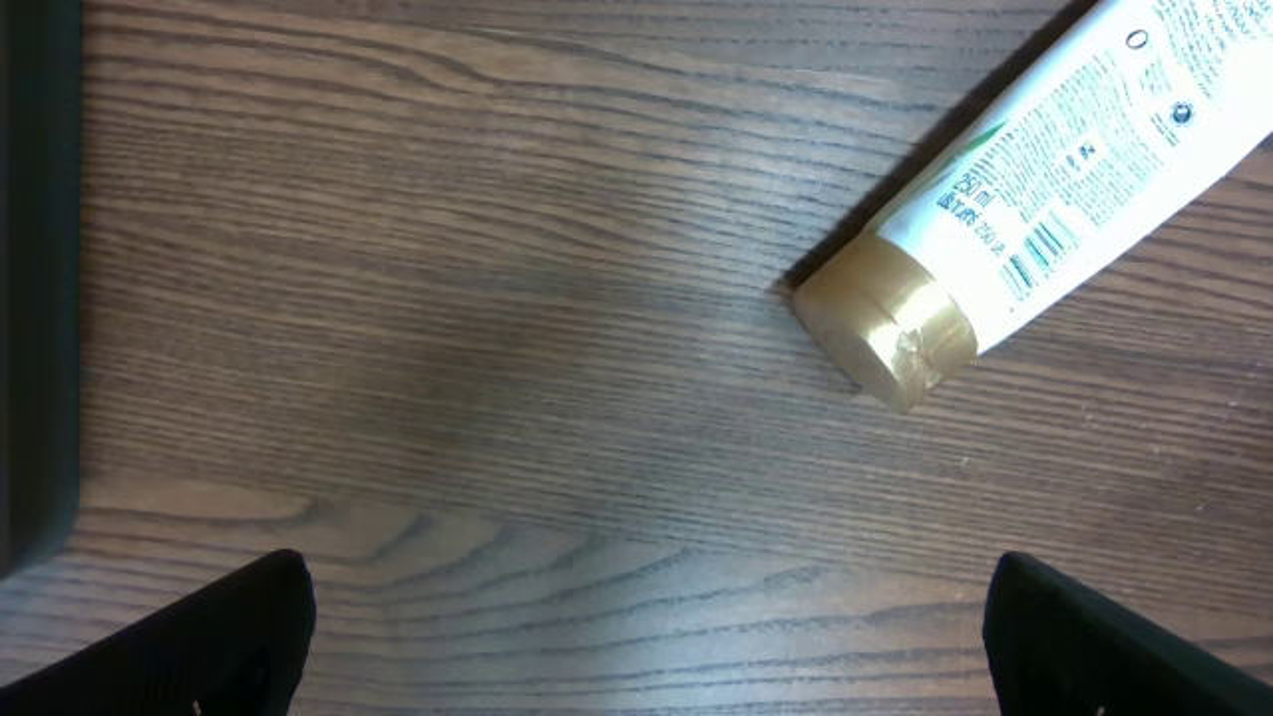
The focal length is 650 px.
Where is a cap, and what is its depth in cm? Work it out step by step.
Location: (882, 317)
Edge pixels: (829, 263), (944, 378)
Span in pixels = sqrt((944 - 829)^2 + (378 - 263)^2) = 163 px
Actual span ≈ 4.5 cm
Distance from the camera = focal length * actual span / span in pixels = 650 * 4.5 / 163 = 17.9 cm
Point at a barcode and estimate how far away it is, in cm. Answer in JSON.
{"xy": [1049, 245], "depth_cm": 17.1}
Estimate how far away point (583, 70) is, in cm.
20.6
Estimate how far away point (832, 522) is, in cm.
22.9
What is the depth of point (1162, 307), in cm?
21.3
